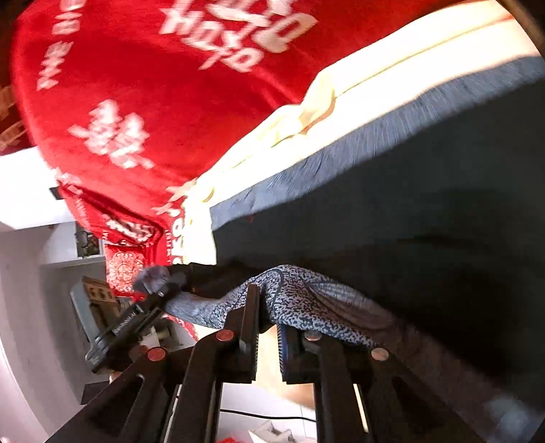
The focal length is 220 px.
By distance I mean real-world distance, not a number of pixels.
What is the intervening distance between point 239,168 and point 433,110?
0.313m

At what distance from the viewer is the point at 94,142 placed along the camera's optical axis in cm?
33.9

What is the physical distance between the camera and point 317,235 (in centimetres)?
24.4

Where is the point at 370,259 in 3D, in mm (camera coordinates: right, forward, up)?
(91, 189, -34)

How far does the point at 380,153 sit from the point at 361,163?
22mm

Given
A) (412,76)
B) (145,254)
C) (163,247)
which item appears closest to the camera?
(412,76)

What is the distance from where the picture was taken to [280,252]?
0.292 m

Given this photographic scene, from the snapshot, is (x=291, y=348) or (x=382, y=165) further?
(x=382, y=165)

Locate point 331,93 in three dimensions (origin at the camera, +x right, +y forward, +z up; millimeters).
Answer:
(68, 217, 147)

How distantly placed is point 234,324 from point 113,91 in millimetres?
377

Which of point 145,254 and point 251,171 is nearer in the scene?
point 251,171

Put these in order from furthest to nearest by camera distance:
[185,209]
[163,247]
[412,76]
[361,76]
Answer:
1. [163,247]
2. [185,209]
3. [361,76]
4. [412,76]

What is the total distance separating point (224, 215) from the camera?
414 millimetres

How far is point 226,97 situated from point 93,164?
0.422 metres

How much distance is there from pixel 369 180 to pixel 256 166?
0.197 meters

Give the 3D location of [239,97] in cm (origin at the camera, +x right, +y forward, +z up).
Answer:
(-4.4, 26.7, 17.1)

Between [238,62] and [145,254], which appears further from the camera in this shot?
[145,254]

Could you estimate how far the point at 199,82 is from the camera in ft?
0.810

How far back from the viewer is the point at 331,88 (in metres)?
0.214

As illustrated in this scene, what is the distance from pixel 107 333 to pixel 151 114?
1.058ft

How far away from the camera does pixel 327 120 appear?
0.766 feet

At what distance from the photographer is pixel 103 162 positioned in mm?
412

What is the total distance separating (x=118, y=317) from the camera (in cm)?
16.6
